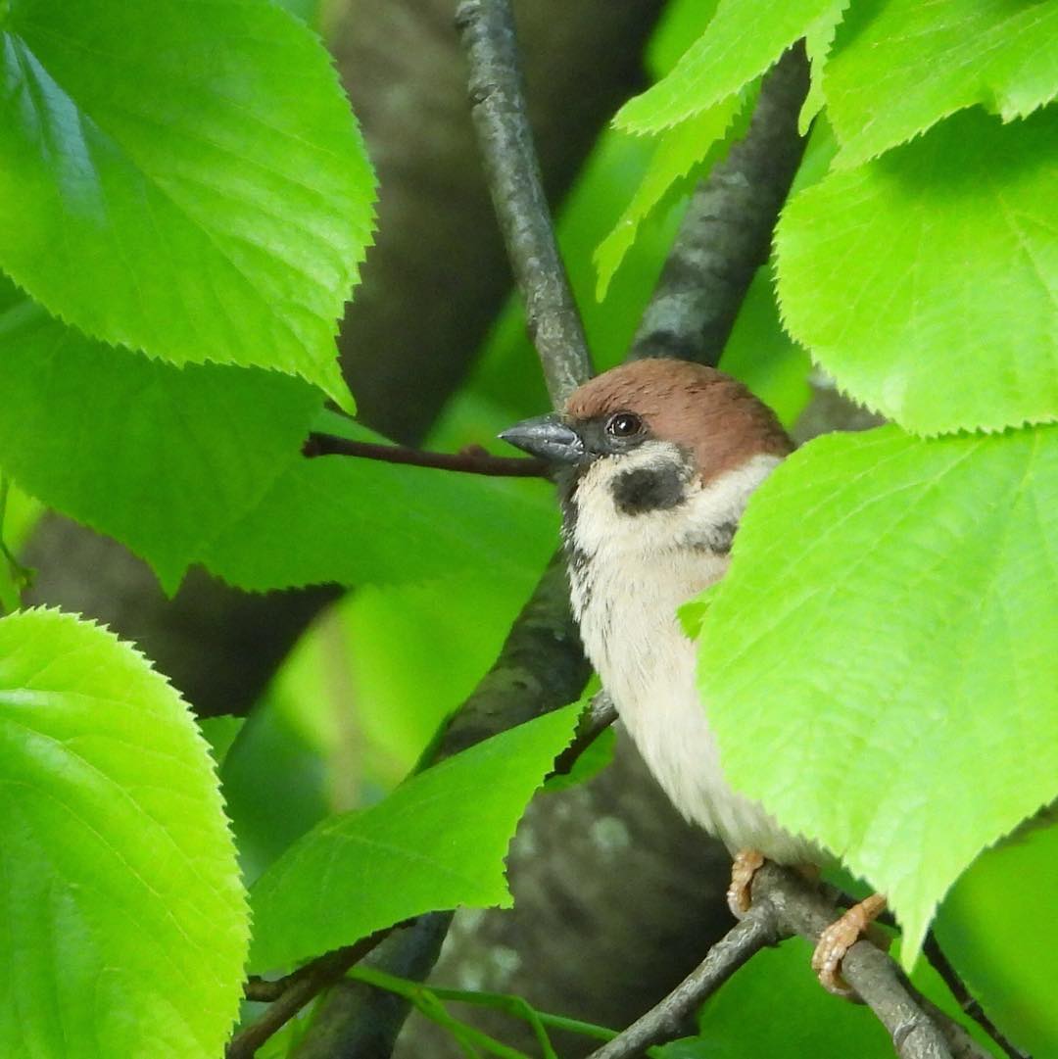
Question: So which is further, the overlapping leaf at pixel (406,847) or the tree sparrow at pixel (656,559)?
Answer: tree sparrow

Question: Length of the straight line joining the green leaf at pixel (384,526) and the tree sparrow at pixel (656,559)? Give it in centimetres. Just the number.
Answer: 4.2

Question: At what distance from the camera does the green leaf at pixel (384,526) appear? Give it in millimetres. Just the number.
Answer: 368

